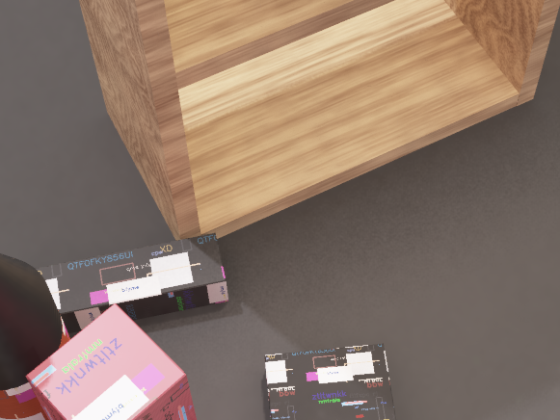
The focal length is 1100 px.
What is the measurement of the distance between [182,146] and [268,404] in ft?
0.68

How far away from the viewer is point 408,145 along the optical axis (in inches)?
37.03

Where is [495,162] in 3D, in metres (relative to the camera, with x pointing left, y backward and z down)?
(-0.184, -0.945, -0.041)

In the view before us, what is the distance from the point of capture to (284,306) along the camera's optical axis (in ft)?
2.88

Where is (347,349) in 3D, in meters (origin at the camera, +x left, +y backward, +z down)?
(-0.050, -0.825, 0.104)

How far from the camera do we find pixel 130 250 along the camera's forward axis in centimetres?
86.6

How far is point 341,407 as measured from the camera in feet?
2.63

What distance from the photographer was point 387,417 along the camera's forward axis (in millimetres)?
796

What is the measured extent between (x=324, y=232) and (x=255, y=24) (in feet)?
0.76

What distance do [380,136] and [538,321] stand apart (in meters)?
0.20

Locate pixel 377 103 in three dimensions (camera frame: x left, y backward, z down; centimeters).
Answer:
(-8.4, -95.9, -9.2)

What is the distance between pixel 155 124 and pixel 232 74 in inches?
9.02

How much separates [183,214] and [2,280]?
0.24 metres

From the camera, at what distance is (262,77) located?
0.98m

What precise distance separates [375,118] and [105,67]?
23.6 centimetres

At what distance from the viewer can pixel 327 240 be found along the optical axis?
90.8 cm

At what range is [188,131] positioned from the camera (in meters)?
0.95

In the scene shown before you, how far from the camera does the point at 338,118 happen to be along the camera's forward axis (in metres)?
0.95
